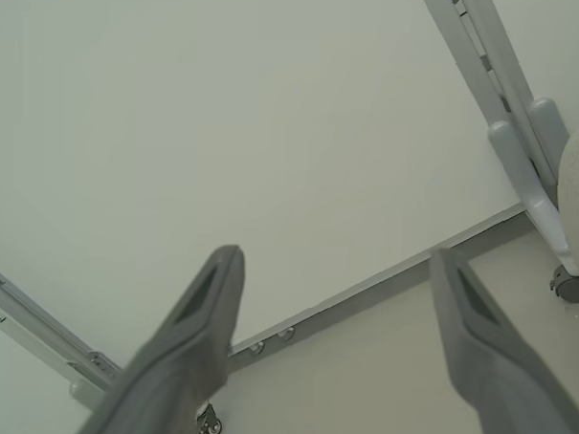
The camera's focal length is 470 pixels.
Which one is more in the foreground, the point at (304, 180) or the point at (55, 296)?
point at (304, 180)

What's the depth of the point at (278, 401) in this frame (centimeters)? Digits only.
92.3

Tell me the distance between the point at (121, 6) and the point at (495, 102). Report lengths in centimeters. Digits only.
58.4

